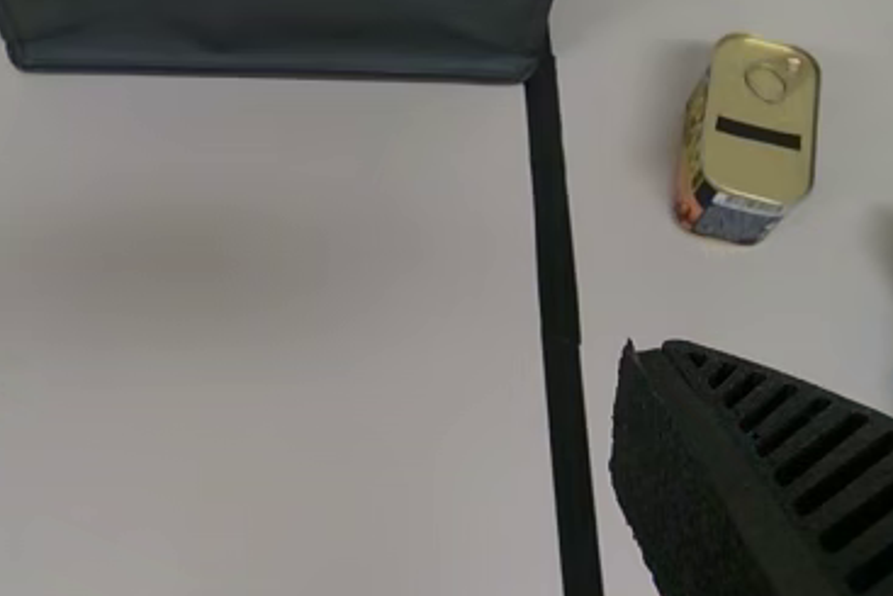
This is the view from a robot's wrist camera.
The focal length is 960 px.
What's the end-to-end length of the golden can, in inches? Return JSON. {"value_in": 4.2}
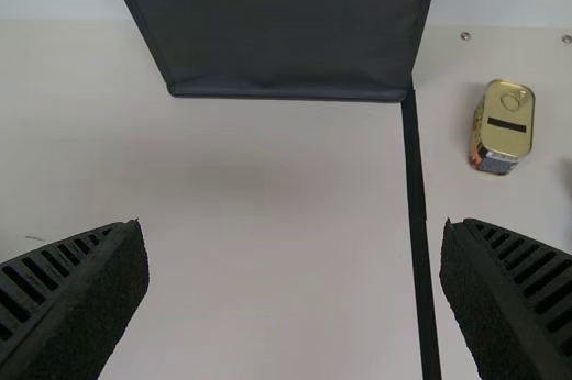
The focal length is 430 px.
What's the end-to-end length of the can, in inches? Return JSON. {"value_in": 4.3}
